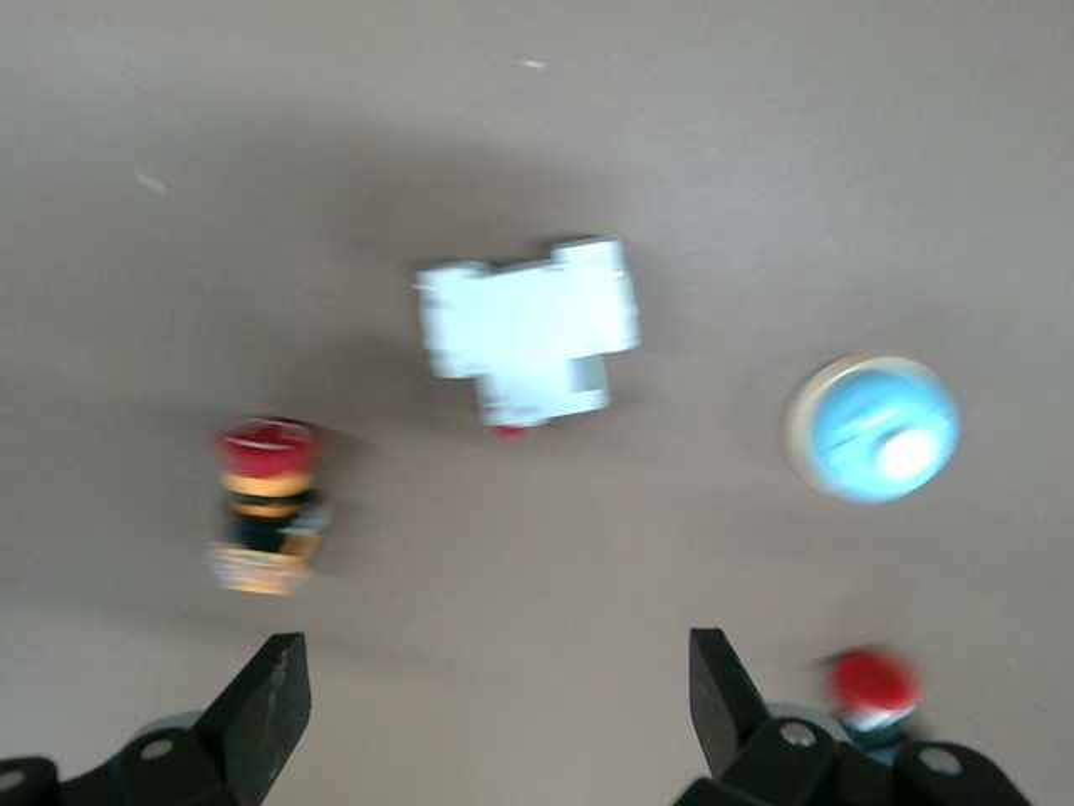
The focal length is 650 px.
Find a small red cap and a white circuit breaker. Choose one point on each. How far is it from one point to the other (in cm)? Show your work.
Small red cap: pixel (259, 445), depth ≈ 28.2 cm
White circuit breaker: pixel (531, 328), depth ≈ 25.7 cm
Offset in the image plane ≈ 12.8 cm
Depth offset = 28.2 − 25.7 = 2.5 cm
Total distance = √(offset in the image plane² + depth offset²) = √(12.8² + 2.5²) = 13.0 cm
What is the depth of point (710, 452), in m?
0.309
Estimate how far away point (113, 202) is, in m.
0.276
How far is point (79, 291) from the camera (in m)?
0.288
